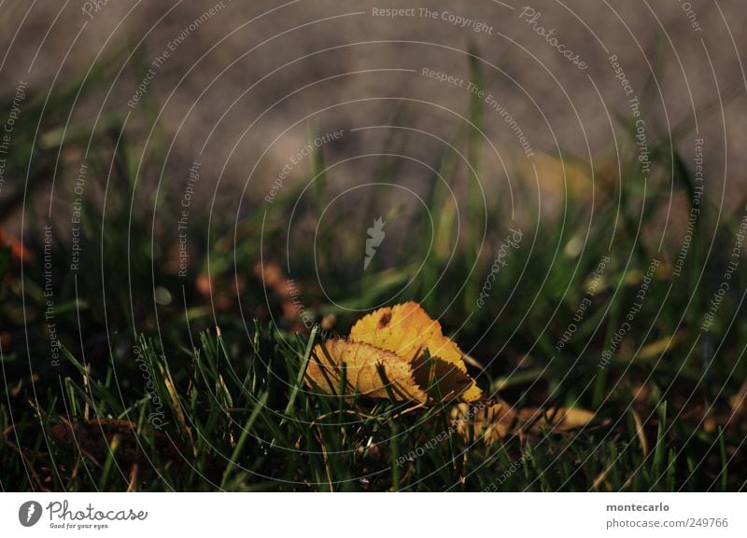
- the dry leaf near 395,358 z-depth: 380 millimeters
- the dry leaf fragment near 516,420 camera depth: 410 millimeters
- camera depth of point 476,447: 387 millimeters
